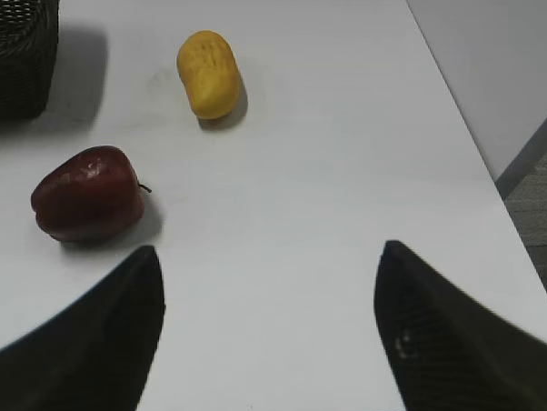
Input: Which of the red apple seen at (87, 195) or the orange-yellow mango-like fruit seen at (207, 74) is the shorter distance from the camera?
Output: red apple
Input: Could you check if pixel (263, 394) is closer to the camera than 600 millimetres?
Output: Yes.
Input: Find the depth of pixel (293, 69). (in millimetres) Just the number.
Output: 546
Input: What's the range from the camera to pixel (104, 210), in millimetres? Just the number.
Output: 360
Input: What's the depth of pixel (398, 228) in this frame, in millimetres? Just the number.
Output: 406
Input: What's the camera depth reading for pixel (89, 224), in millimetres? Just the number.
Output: 363
